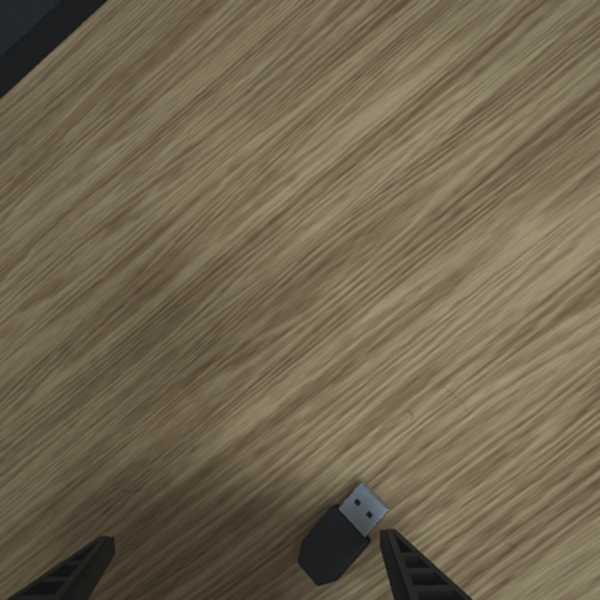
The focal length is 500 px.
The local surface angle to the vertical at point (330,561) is 90 deg.
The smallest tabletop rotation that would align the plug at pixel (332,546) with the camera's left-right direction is 46 deg.
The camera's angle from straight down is 26 deg.
